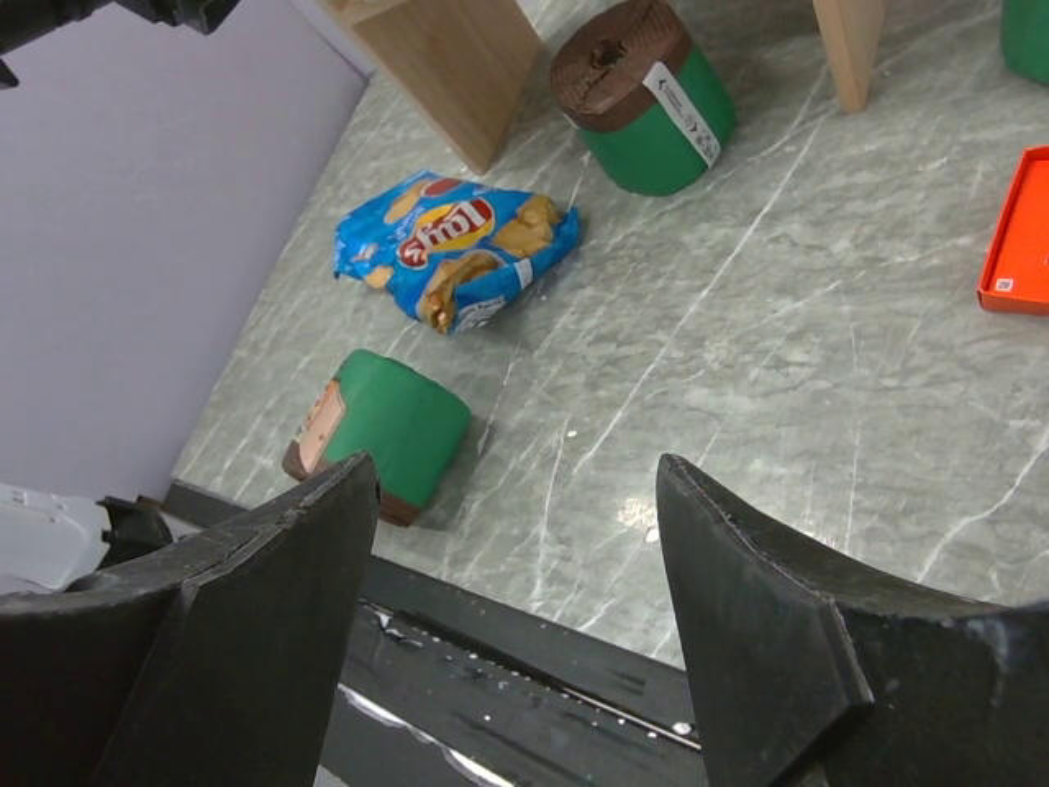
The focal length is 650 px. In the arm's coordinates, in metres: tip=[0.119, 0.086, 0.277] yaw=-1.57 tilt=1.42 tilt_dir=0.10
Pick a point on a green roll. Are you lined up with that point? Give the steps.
Green roll: at (646, 102)
Spot straight below the gripper: (813, 635)
Offset right in the picture ≈ -0.025 m
Offset up in the picture ≈ 0.359 m
Picture right, in the arm's axes = (cos(yaw), sin(yaw)) = (cos(-1.57), sin(-1.57)) = (0.001, -1.000)
Picture up, in the arm's axes = (-sin(yaw), cos(yaw)) = (1.000, 0.001)
Move = offset right × picture right + offset up × picture up = -0.025 × (0.001, -1.000) + 0.359 × (1.000, 0.001) = (0.359, 0.025) m
Target = tip + move = (0.119, 0.086) + (0.359, 0.025) = (0.478, 0.111) m
Distance to move = √(0.359² + 0.025²) = 0.360 m
Lined up (within 0.02 m)? 0.360 ≥ 0.02, so no
